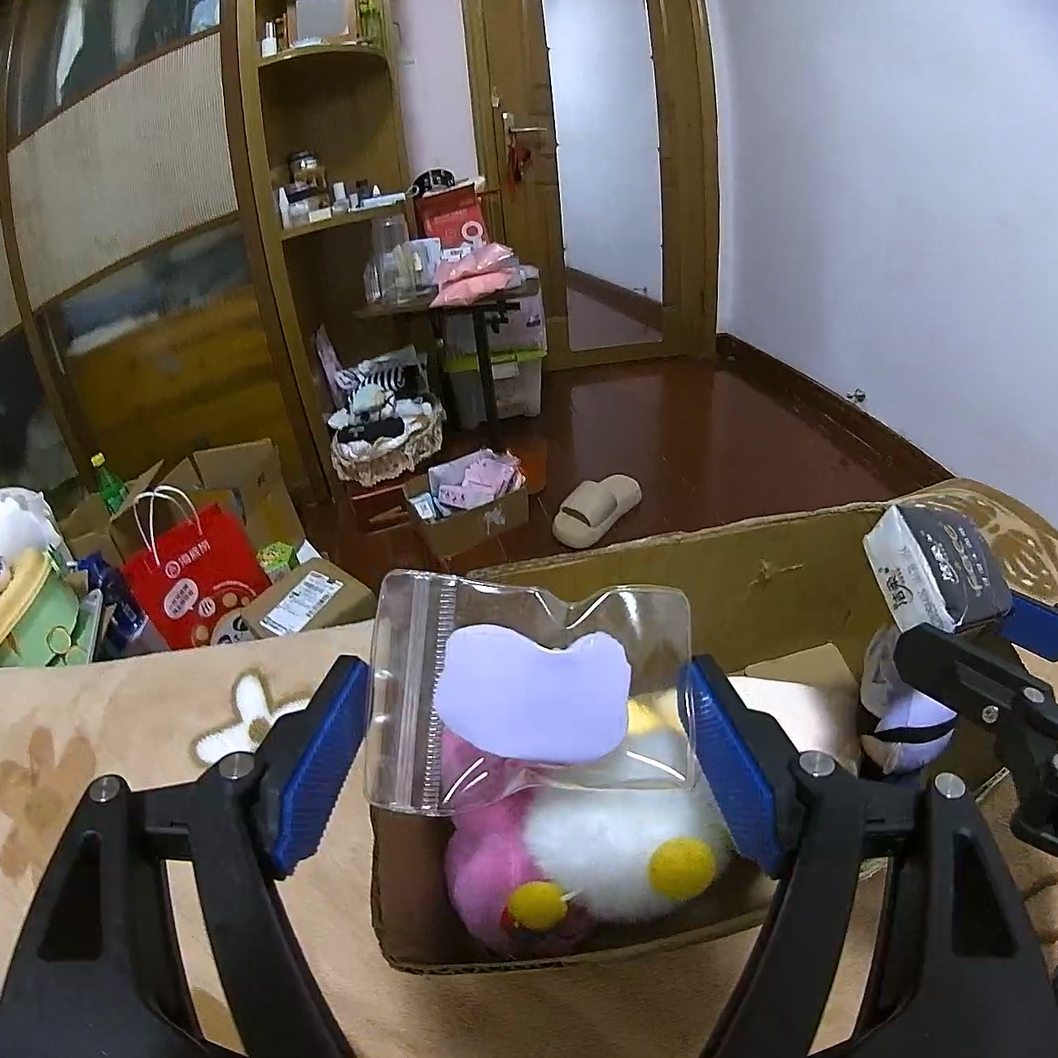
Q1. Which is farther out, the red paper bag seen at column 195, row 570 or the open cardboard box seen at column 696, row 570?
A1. the red paper bag

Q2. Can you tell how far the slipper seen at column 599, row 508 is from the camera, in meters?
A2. 1.032 meters

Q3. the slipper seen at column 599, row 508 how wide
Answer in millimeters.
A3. 115 millimeters

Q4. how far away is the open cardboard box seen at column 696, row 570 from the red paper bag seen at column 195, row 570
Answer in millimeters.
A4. 803 millimeters

